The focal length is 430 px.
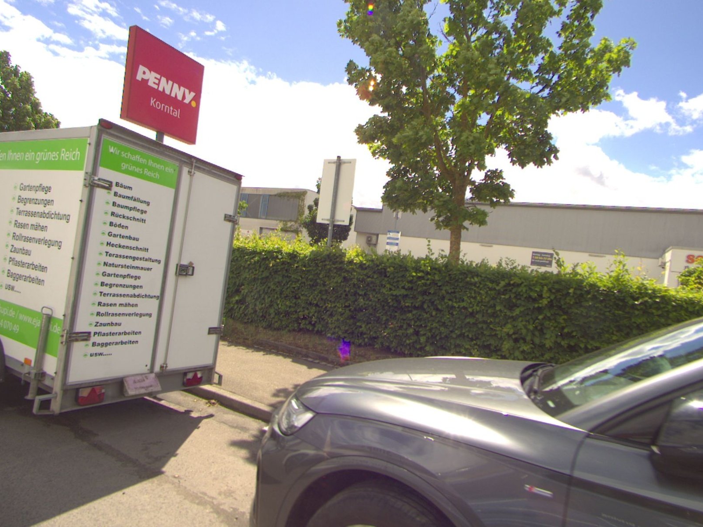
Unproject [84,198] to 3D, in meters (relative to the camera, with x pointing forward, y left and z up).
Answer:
(2.96, 1.85, 0.44)

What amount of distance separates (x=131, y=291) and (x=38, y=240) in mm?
783

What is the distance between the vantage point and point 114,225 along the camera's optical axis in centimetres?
321

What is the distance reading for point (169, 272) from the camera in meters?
3.66

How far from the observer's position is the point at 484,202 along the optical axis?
7209 millimetres

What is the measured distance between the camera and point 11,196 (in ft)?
11.6

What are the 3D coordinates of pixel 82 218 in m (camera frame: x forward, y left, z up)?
(2.97, 1.87, 0.30)

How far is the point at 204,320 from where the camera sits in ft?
13.4

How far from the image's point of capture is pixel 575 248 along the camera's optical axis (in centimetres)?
3710

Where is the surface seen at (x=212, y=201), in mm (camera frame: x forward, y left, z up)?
(4063, 1311, 561)

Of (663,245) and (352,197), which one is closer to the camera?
(352,197)

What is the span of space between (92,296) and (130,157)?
105 cm

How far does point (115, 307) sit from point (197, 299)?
0.81m

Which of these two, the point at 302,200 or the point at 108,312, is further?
the point at 302,200

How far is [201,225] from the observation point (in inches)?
156

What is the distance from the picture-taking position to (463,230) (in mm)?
7007

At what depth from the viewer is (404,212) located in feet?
25.8

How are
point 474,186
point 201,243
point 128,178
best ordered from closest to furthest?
1. point 128,178
2. point 201,243
3. point 474,186

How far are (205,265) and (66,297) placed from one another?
1.22 metres

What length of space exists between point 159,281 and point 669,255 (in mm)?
36044

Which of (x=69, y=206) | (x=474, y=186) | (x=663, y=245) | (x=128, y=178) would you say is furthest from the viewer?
(x=663, y=245)

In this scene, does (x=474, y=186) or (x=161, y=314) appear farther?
(x=474, y=186)

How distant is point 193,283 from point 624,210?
129 feet
